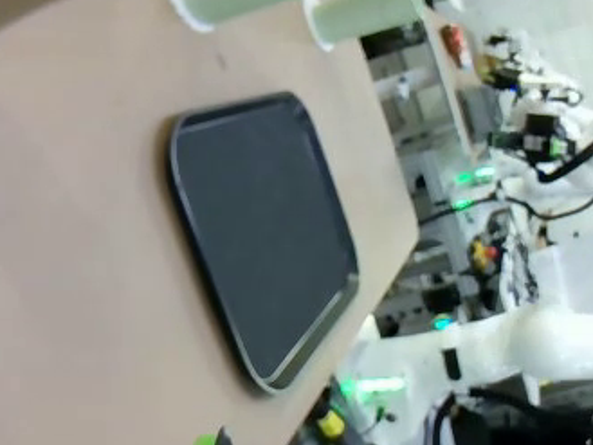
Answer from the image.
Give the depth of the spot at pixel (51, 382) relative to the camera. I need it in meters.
About 0.361 m.
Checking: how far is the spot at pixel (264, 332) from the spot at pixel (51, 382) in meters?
About 0.262 m.
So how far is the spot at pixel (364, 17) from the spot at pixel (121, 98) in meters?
About 0.546 m.
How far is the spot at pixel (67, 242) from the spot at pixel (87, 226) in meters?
About 0.023 m.
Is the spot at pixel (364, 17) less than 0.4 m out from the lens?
No.
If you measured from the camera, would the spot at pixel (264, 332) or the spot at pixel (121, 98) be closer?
The spot at pixel (121, 98).
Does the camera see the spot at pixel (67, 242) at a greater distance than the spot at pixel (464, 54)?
No.
